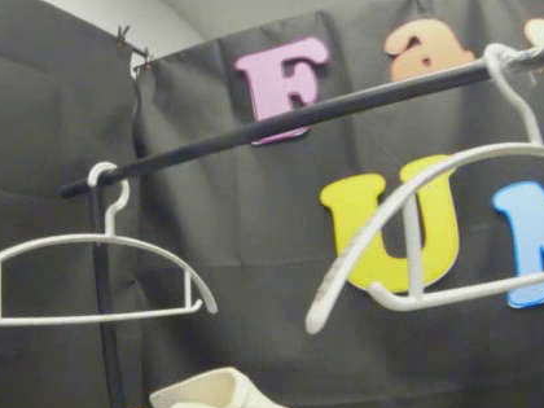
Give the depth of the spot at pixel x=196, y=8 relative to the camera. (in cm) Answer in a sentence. Relative to the camera, the spot at pixel x=196, y=8 sits at a depth of 286.4 centimetres.
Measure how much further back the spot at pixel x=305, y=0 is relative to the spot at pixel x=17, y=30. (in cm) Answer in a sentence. From the viewpoint, the spot at pixel x=305, y=0 is farther than the spot at pixel x=17, y=30 by approximately 180.3 centimetres.
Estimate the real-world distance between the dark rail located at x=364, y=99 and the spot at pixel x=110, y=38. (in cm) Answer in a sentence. The dark rail located at x=364, y=99 and the spot at pixel x=110, y=38 are 140.5 centimetres apart.
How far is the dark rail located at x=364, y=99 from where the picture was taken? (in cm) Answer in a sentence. From the look of it, the dark rail located at x=364, y=99 is 37.2 centimetres from the camera.
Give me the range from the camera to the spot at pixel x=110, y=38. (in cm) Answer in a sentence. The spot at pixel x=110, y=38 is at a depth of 141.7 centimetres.
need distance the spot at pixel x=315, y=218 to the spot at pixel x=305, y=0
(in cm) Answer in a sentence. The actual distance between the spot at pixel x=315, y=218 and the spot at pixel x=305, y=0 is close to 246.6 centimetres.
